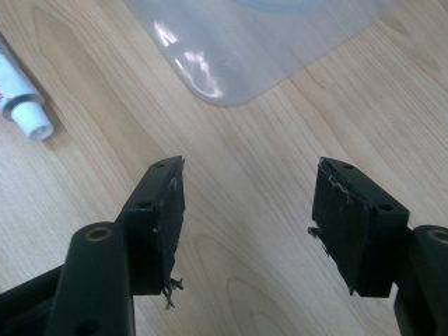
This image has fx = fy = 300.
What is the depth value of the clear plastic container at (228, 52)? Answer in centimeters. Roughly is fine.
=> About 20 cm.
